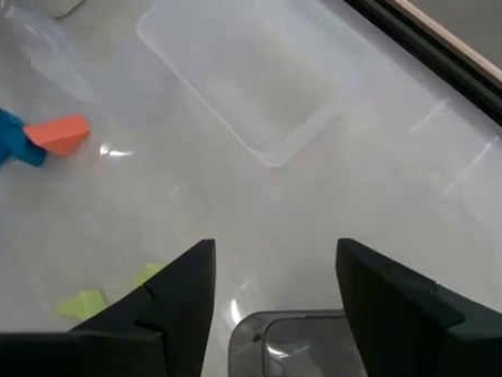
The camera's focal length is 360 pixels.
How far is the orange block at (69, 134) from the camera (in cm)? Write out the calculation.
True size ~ 5.5 cm
Edges: (34, 143), (89, 130)
Apparent size = sqrt((89 - 34)**2 + (143 - 130)**2) = 57 px
Distance from the camera = focal length * true size / apparent size = 360 * 5.5 / 57 = 34.7 cm
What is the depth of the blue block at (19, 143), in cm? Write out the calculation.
True size ~ 4.8 cm
Edges: (5, 130), (41, 164)
Apparent size = sqrt((41 - 5)**2 + (164 - 130)**2) = 50 px
Distance from the camera = focal length * true size / apparent size = 360 * 4.8 / 50 = 34.6 cm
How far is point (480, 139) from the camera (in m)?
0.315
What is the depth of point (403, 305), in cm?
7.0
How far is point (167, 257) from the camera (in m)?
0.341
